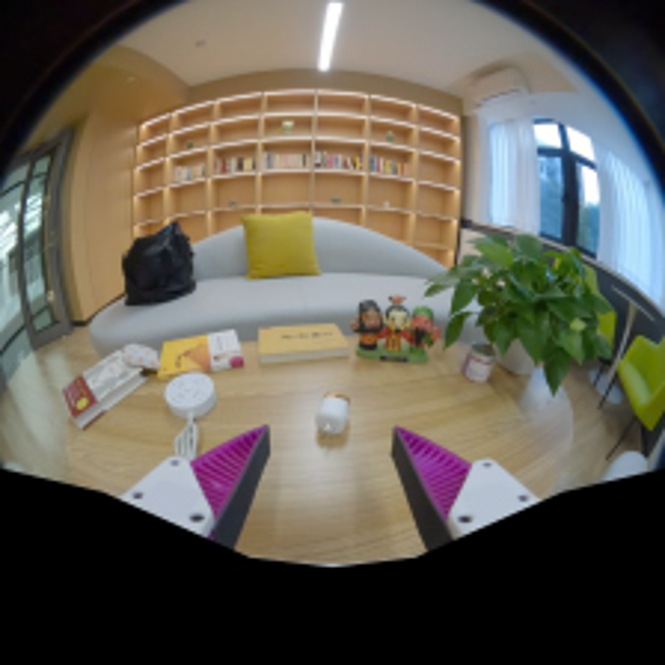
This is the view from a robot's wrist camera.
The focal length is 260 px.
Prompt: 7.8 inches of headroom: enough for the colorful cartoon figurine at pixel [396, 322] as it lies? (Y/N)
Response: Y

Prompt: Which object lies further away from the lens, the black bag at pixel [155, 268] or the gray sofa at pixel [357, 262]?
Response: The gray sofa is the more distant one.

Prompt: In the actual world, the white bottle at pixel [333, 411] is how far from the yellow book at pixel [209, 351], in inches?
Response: My estimate is 13.4 inches.

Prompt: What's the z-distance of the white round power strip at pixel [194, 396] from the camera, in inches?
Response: 15.4 inches, roughly.

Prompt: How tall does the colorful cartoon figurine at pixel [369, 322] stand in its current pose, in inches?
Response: Its top is 4.3 inches up.

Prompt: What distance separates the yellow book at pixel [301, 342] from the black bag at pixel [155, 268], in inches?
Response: I'd say 31.5 inches.

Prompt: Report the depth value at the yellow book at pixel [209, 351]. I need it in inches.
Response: 21.3 inches, roughly.

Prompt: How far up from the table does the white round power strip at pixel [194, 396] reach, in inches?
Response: It stands 1.2 inches high.

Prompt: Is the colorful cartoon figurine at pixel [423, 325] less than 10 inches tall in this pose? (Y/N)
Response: Y

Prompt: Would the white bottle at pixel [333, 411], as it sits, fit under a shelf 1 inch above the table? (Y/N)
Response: N

